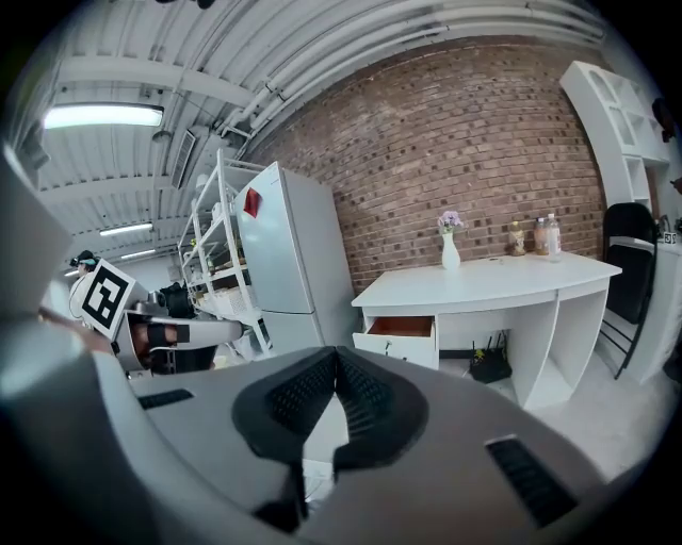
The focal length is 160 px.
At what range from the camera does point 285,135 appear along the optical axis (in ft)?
4.497

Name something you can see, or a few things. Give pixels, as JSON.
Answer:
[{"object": "strip light", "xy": [101, 116]}]

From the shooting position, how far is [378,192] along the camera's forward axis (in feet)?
3.488

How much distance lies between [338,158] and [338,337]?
4.474 ft

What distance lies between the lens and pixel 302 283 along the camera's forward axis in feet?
2.632

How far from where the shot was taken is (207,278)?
1.605 m

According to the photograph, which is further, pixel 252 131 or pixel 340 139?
pixel 252 131

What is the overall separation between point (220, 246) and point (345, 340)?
7.013 ft

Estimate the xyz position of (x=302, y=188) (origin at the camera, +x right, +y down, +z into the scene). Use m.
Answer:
(-0.220, -0.484, 0.883)

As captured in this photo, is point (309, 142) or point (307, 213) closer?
point (307, 213)

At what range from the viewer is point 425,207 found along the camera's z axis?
929 mm

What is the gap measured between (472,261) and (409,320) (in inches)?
22.42

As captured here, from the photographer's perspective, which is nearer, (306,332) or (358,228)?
(306,332)

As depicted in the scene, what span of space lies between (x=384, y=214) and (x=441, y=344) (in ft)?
3.279

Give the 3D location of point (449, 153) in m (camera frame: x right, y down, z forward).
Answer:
(0.688, -0.732, 0.761)

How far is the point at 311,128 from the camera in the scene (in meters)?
1.200

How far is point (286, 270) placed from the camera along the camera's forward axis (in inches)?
33.07

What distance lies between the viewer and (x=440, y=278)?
0.721 meters
